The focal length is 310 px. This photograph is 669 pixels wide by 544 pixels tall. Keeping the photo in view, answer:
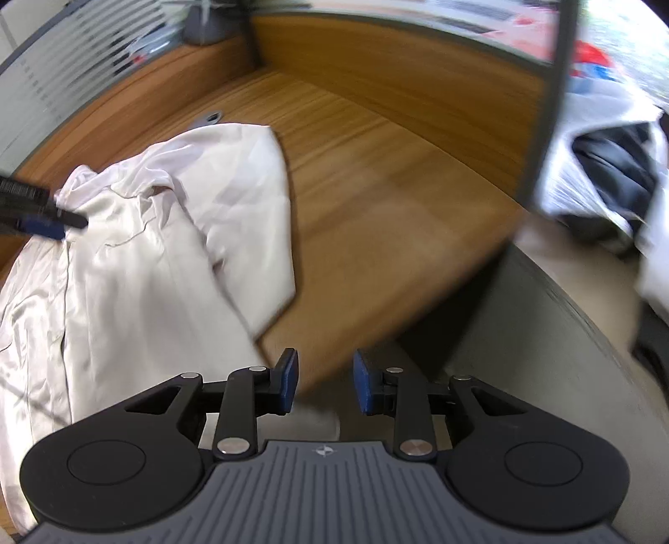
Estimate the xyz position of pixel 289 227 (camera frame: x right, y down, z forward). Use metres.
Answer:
(-0.030, -0.051, 0.284)

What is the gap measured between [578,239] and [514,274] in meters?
0.11

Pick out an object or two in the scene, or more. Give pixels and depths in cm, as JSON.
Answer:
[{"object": "shirt", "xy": [138, 268], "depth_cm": 29.6}, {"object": "wooden desk", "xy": [376, 188], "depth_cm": 28.9}]

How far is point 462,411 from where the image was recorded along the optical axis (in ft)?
0.22

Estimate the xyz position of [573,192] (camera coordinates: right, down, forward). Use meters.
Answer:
(0.282, -0.102, 0.259)

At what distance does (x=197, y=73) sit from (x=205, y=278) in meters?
0.46

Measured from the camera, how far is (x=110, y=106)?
0.41 meters

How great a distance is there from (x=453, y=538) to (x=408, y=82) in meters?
0.34

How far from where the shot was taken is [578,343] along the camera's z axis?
308mm

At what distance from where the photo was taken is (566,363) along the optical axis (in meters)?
0.34

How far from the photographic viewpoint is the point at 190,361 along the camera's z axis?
0.22 m

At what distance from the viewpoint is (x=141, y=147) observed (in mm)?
485

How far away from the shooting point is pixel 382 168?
30.2 centimetres

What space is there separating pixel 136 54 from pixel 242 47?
207mm

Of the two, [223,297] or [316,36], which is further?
[316,36]

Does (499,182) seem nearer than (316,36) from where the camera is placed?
Yes

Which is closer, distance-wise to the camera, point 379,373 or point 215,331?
point 379,373

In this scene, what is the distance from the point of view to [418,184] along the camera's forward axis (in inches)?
11.05
